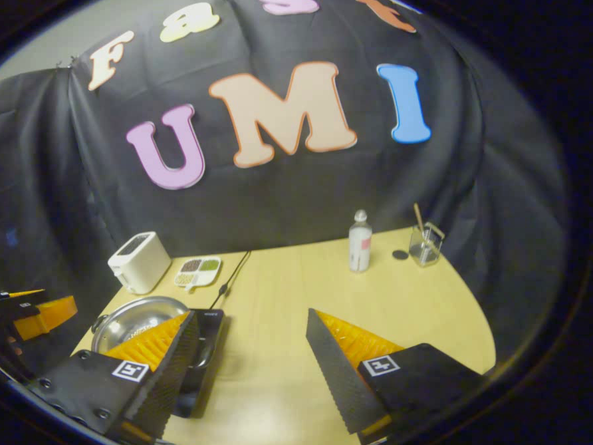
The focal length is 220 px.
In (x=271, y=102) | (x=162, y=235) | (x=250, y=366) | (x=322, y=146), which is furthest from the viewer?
(x=162, y=235)

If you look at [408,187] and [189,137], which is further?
[408,187]

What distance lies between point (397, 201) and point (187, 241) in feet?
2.518

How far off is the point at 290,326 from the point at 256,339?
0.279 feet

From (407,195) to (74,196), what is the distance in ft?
4.251

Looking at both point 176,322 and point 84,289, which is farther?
point 84,289

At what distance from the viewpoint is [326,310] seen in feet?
1.573

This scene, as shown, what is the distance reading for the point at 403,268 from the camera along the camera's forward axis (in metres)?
0.567

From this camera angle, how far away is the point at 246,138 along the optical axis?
537 mm

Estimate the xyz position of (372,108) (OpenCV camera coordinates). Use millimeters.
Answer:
(237, -361, 499)

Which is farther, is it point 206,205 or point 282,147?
point 206,205

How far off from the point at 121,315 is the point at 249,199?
20.47 inches

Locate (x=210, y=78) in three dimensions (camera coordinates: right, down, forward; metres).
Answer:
(-0.207, -0.462, 0.430)

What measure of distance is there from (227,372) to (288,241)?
1.659ft

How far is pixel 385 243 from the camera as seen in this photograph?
2.300 feet

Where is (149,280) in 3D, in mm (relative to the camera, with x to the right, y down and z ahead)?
(-500, 232, 583)

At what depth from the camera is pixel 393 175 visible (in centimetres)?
61.1

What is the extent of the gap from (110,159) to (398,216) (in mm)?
1073

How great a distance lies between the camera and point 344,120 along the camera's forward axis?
1.704 feet

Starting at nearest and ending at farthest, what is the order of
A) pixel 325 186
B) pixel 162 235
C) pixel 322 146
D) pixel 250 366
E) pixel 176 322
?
pixel 176 322 → pixel 250 366 → pixel 322 146 → pixel 325 186 → pixel 162 235

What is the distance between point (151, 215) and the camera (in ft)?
2.149

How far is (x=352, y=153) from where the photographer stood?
0.572m

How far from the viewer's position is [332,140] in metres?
0.550
